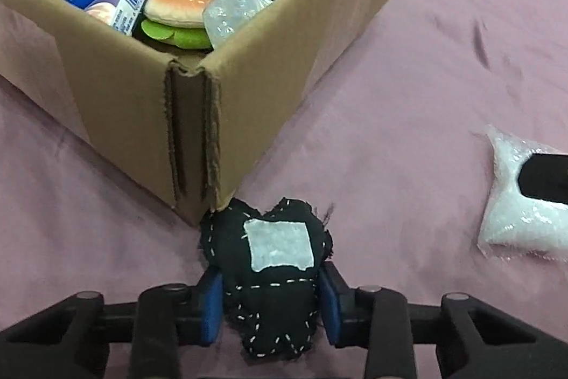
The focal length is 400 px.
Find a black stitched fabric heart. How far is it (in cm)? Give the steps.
Position in the image: (273, 274)
Endpoints: (265, 212), (268, 359)
Size in pixels = √((268 − 265)² + (359 − 212)²) = 147 px
Real size ≈ 5.2 cm
Distance from the camera = focal length × real size / size in pixels = 400 × 5.2 / 147 = 14.1 cm
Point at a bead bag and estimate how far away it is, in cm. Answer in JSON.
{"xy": [532, 214], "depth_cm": 16.2}
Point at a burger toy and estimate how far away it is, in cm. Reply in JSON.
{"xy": [184, 7], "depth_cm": 18.1}
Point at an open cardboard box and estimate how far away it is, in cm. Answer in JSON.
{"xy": [117, 85], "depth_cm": 10.0}
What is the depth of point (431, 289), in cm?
16.3
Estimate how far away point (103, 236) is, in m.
0.155
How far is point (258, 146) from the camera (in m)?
0.149
